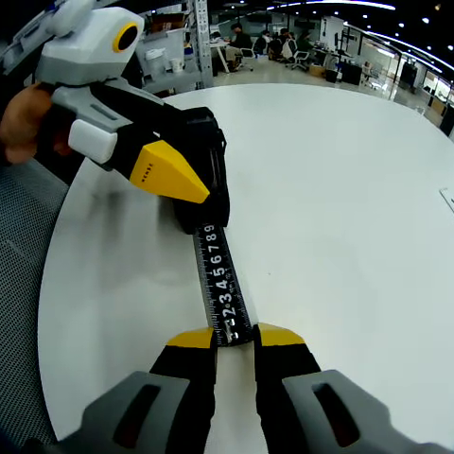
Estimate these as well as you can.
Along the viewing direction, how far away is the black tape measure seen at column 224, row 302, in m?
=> 0.122
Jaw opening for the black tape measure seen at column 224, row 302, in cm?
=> 2.4
